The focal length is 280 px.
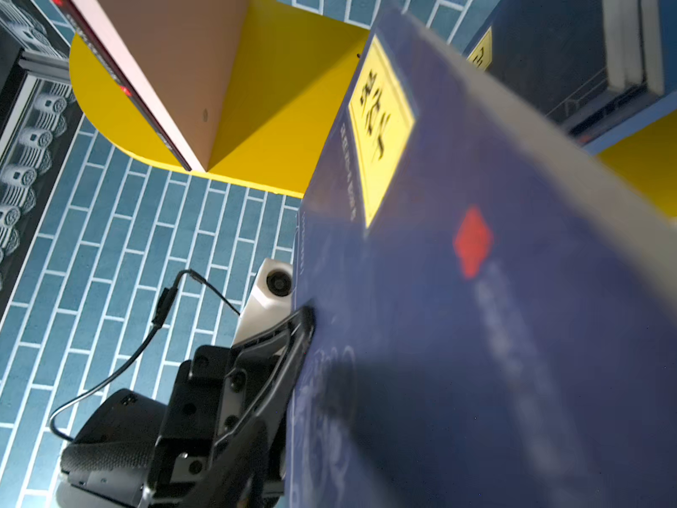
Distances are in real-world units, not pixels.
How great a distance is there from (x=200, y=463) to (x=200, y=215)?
1.796ft

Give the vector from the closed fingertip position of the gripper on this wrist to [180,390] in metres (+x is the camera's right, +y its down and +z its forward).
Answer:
(-0.089, 0.015, 0.062)

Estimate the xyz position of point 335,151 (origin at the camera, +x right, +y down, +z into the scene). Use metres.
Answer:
(-0.001, -0.047, 0.142)

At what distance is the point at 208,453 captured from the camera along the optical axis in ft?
0.492

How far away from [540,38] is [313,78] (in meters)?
0.213

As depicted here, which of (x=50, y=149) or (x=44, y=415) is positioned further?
(x=50, y=149)

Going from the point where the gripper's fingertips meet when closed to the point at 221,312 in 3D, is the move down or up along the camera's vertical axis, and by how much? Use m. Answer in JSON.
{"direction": "down", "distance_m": 0.057}

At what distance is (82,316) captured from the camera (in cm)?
54.2

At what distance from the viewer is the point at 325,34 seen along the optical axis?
0.328 m

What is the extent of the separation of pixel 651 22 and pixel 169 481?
0.313 meters

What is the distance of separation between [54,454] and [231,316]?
13.49 inches

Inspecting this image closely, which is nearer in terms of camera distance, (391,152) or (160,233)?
(391,152)

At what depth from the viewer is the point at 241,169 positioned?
0.929 ft

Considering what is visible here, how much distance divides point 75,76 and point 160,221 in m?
0.357

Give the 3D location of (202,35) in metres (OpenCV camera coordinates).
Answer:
(-0.106, -0.158, 0.231)

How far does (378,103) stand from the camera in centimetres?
10.2

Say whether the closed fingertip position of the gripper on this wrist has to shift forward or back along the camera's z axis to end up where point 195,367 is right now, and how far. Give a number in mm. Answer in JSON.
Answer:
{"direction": "forward", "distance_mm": 62}

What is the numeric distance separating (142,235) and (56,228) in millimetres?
153

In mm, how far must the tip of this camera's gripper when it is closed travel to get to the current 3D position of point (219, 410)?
85

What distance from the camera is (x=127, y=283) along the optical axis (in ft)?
1.859

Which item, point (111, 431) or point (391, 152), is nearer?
point (391, 152)

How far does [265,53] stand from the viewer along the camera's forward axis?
0.312 metres

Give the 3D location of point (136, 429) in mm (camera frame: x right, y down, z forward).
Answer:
(-130, 105, 185)

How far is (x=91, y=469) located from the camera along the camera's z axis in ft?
0.556

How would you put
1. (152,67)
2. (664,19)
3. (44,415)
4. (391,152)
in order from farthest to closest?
(44,415) → (152,67) → (664,19) → (391,152)

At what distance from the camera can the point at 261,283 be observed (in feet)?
0.684

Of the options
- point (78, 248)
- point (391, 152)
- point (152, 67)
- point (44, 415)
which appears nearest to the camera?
point (391, 152)
